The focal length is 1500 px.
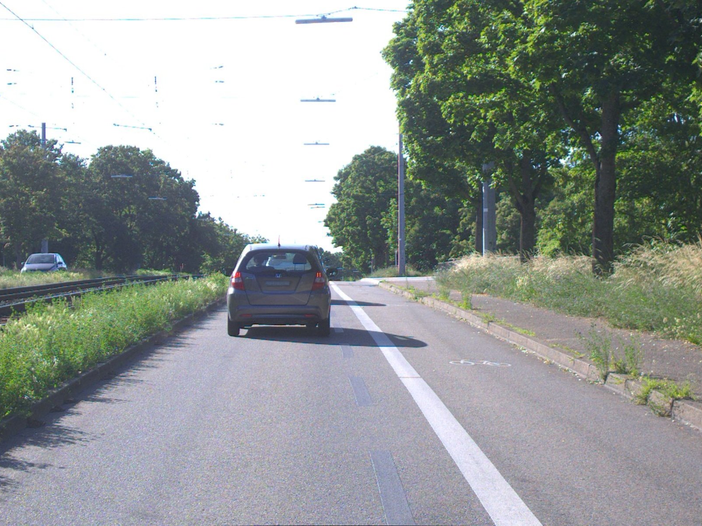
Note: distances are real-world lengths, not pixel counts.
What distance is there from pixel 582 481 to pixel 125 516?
3.11 m

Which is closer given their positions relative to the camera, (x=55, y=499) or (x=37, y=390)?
(x=55, y=499)

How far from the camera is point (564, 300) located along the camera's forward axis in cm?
3113

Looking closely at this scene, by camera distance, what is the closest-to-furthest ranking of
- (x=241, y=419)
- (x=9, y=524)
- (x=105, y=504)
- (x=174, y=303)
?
(x=9, y=524), (x=105, y=504), (x=241, y=419), (x=174, y=303)

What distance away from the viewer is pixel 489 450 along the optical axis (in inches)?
429

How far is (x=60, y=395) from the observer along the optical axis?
1315 centimetres

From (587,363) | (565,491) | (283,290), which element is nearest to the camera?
(565,491)

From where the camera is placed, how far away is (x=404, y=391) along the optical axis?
14894 millimetres

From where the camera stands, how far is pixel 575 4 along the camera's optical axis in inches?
821

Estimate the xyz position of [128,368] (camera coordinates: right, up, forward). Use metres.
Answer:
(-2.60, -1.22, 17.56)

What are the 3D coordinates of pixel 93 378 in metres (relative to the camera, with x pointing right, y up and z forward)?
(-2.57, -1.14, 14.96)

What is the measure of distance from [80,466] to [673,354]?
33.2 feet

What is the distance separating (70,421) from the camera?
1245 cm

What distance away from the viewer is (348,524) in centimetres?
803

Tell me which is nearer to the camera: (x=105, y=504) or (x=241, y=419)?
(x=105, y=504)

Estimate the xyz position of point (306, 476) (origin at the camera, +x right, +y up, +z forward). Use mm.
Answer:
(-281, -1345, 9539)

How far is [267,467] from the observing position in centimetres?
992

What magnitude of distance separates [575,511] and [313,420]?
428 cm

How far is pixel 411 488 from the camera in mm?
9127

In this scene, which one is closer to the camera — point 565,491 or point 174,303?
point 565,491

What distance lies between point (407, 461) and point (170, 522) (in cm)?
259

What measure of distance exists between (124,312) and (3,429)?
9847 mm

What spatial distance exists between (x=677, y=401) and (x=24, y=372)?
18.8ft
